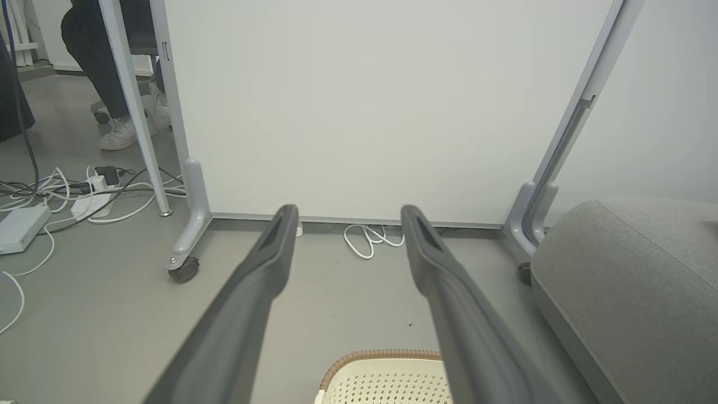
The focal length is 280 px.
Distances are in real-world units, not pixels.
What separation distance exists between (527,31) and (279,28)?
0.55 meters

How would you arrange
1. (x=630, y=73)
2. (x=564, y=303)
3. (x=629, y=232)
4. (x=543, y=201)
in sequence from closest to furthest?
(x=629, y=232)
(x=564, y=303)
(x=630, y=73)
(x=543, y=201)

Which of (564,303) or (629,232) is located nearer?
(629,232)

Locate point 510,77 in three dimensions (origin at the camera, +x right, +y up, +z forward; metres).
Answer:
(0.364, 0.278, 0.657)

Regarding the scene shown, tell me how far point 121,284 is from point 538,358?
3.202 feet

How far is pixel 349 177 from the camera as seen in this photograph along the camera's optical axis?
2.504 feet

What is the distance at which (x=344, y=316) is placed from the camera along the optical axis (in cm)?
63.6

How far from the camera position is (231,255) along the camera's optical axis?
2.495 feet

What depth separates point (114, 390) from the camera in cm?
45.4

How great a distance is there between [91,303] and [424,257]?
831 mm

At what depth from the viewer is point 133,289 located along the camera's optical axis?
24.84 inches

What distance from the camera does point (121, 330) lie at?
547 mm

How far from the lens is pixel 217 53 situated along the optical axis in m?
0.58

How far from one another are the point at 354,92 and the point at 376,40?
0.12m

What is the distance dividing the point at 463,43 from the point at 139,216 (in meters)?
1.05

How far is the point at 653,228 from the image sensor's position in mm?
449

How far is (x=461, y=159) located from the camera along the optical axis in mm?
762

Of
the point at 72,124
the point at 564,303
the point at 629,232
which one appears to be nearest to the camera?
the point at 629,232

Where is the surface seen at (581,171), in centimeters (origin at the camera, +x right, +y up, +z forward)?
(67.2, 6.4, 81.6)

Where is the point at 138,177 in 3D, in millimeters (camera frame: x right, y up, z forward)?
(-855, 58, 1048)

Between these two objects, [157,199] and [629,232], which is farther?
[157,199]

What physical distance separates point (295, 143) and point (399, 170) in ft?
0.94

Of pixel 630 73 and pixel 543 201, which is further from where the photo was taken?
pixel 543 201
